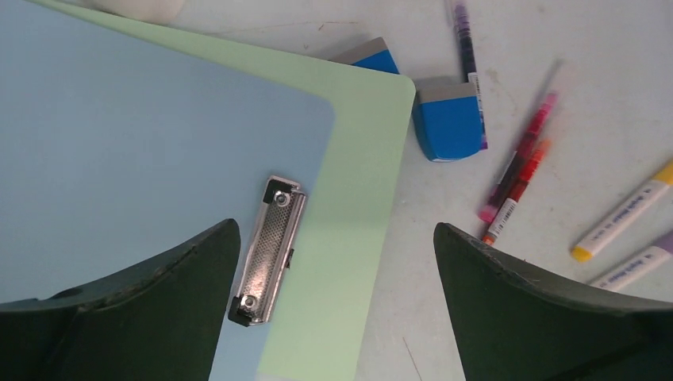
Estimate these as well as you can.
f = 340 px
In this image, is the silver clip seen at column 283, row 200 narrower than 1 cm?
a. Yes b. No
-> b
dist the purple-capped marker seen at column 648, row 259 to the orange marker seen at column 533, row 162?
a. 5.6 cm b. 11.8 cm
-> b
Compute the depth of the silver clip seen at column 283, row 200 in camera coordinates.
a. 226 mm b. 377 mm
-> a
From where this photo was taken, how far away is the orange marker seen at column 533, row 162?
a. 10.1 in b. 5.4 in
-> a
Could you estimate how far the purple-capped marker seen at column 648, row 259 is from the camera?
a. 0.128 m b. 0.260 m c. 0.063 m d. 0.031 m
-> b
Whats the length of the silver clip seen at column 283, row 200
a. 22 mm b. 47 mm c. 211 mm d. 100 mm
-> d
